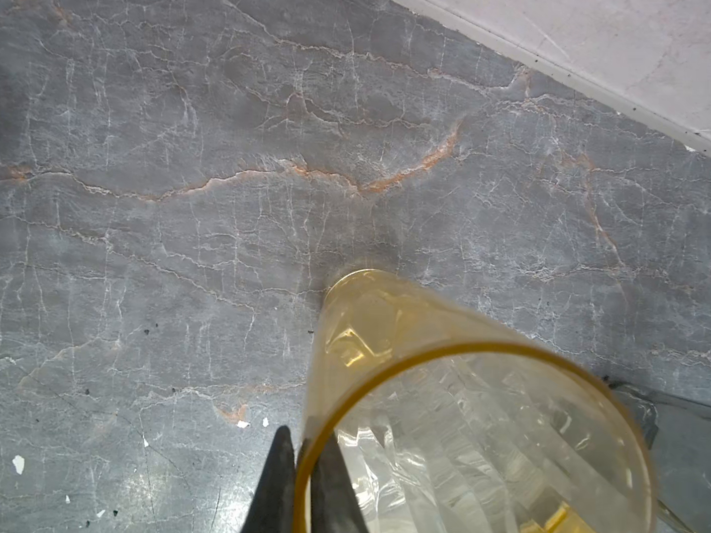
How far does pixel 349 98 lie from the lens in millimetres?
213

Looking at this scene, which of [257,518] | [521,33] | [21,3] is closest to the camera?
[257,518]

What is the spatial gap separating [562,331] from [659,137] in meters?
0.150

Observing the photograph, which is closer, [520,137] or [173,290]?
[173,290]

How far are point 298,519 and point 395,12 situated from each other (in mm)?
253

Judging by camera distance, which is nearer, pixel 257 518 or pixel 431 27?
pixel 257 518

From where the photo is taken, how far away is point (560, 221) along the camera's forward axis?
0.259m

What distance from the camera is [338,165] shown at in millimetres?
214

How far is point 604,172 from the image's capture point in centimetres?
26.6

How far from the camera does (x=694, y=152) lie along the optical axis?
0.938 ft

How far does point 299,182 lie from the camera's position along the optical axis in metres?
0.208

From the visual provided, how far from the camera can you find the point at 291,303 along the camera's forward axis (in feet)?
0.693

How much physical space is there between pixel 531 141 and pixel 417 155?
0.083 meters

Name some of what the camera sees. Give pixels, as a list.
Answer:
- amber tumbler (439,365)

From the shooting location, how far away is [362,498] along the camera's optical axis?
0.446 ft

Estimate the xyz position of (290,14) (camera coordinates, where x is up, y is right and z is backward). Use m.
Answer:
(0.146, -0.041, -0.200)

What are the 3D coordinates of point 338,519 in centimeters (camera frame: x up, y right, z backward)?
(-4.5, -0.4, -6.7)

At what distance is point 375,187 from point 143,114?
0.147 metres
